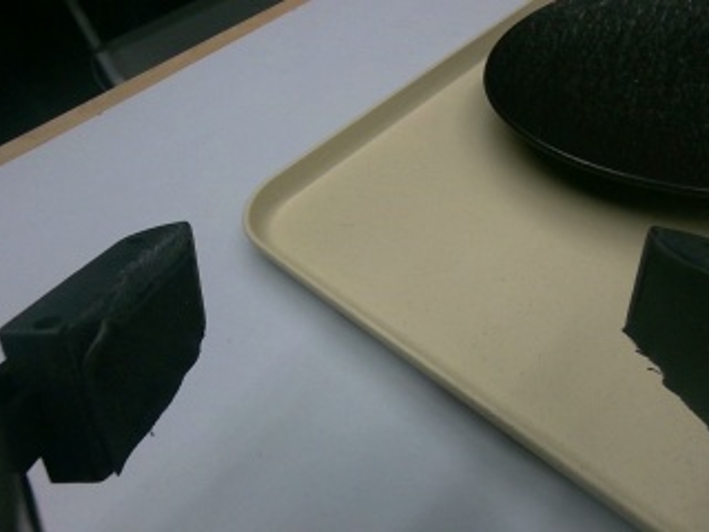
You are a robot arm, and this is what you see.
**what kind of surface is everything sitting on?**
a white tabletop

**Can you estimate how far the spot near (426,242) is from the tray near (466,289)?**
31 mm

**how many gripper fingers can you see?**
two

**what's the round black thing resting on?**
the beige tray

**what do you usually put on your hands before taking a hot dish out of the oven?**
oven mitts

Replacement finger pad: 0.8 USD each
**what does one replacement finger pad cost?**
0.8 USD

